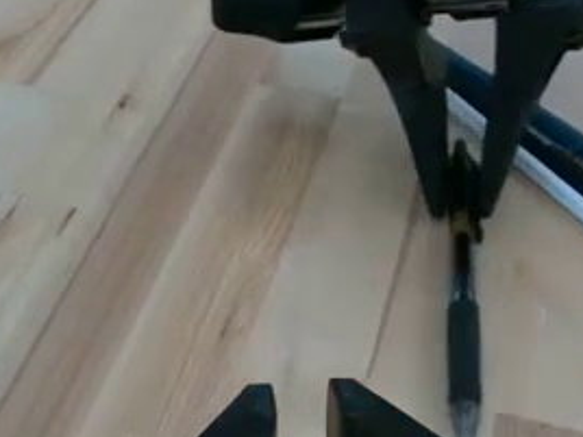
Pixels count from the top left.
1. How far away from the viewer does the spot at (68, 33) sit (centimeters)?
38.9 cm, roughly.
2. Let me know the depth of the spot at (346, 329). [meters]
Close to 0.258 m.
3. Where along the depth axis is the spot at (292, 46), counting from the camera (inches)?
About 14.8 in from the camera.
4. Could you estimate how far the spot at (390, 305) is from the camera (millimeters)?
The spot at (390, 305) sits about 264 mm away.
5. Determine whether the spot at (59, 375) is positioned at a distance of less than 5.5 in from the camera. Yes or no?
No
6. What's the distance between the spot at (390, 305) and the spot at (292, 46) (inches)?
Best guess: 6.6 in.
